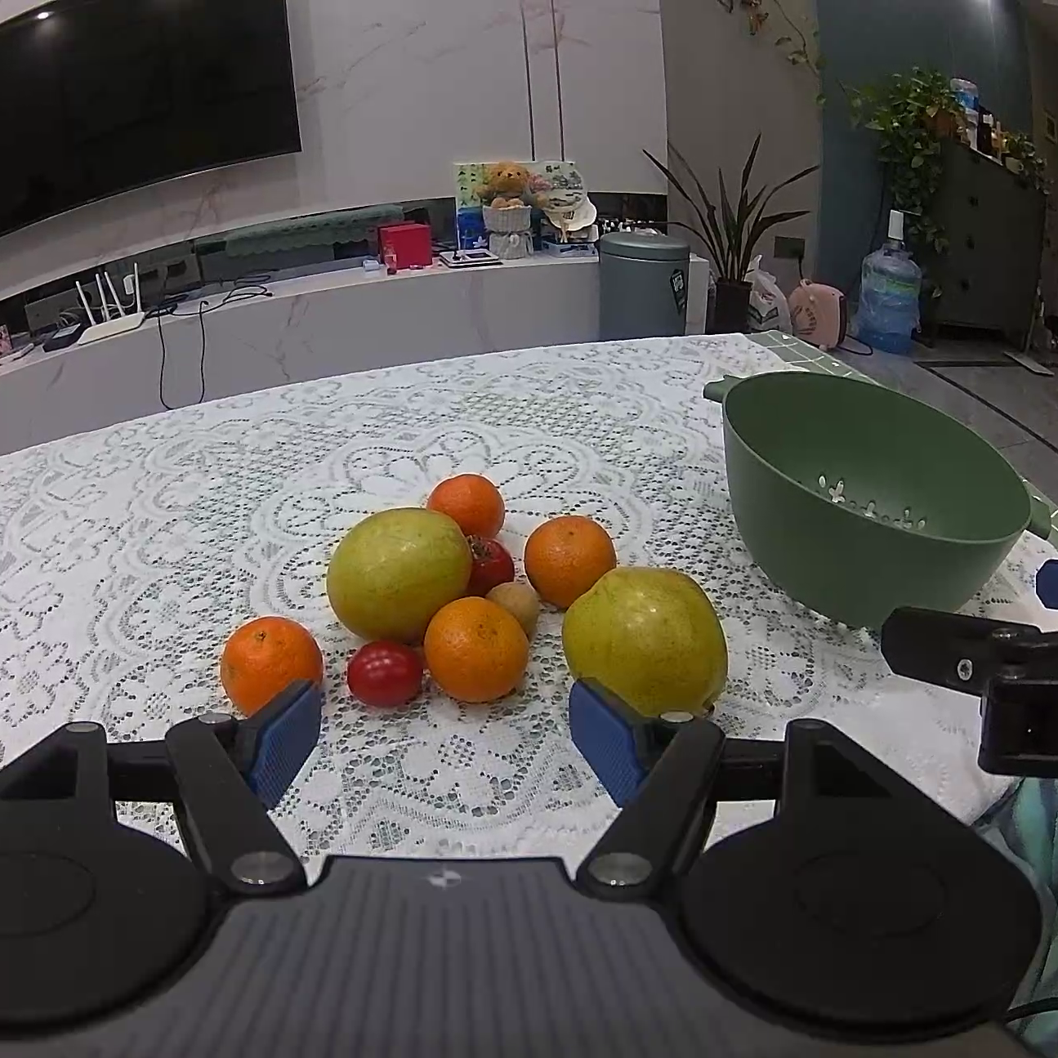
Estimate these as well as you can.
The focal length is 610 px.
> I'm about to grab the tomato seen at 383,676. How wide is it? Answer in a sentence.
For the tomato seen at 383,676, the width is 0.033 m.
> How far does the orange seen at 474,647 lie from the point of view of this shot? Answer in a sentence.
From the lens, the orange seen at 474,647 is about 0.248 m away.
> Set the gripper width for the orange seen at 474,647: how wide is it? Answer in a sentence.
In reality, the orange seen at 474,647 is 0.045 m wide.
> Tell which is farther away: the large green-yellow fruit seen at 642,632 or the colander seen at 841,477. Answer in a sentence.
Given the large green-yellow fruit seen at 642,632 and the colander seen at 841,477, the farther one from the lens is the colander.
